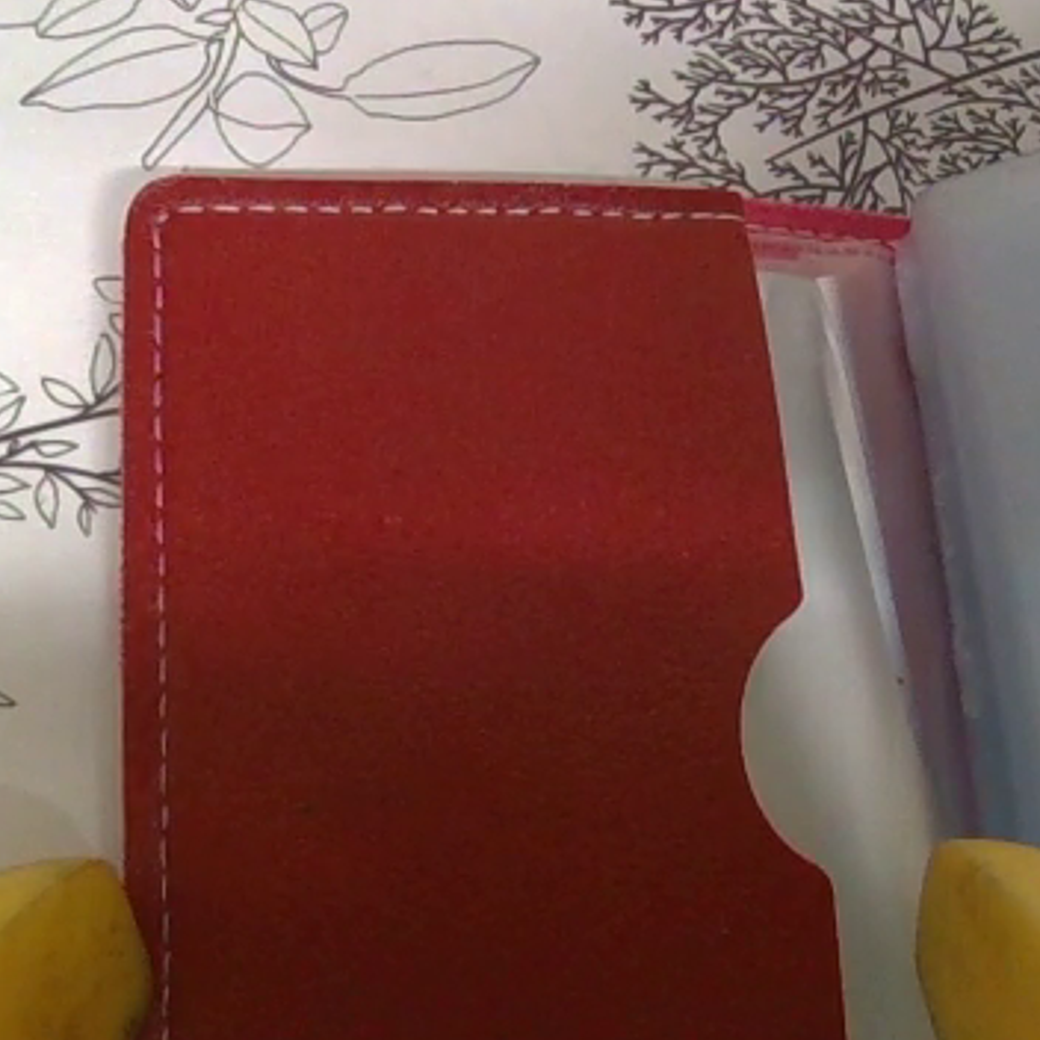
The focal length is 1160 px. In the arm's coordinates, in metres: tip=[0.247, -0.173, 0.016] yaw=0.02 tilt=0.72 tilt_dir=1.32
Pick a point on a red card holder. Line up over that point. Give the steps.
Red card holder: pixel (462, 565)
Where the gripper would land: (516, 898)
Error right in the picture ≈ -0.004 m
Error up in the picture ≈ 0.027 m
Picture right, in the arm's axes = (cos(yaw), sin(yaw)) = (cos(0.02), sin(0.02)) = (1.000, 0.020)
Picture up, in the arm's axes = (-sin(yaw), cos(yaw)) = (-0.020, 1.000)
Move = error right * picture right + error up * picture up = -0.004 * (1.000, 0.020) + 0.027 * (-0.020, 1.000) = (-0.005, 0.027) m
Target = tip + move = (0.247, -0.173) + (-0.005, 0.027) = (0.242, -0.146) m
Length of the move = sqrt((-0.005)^2 + 0.027^2) = 0.027 m
Already lined up (within 0.02 m)? 0.027 >= 0.02, so no
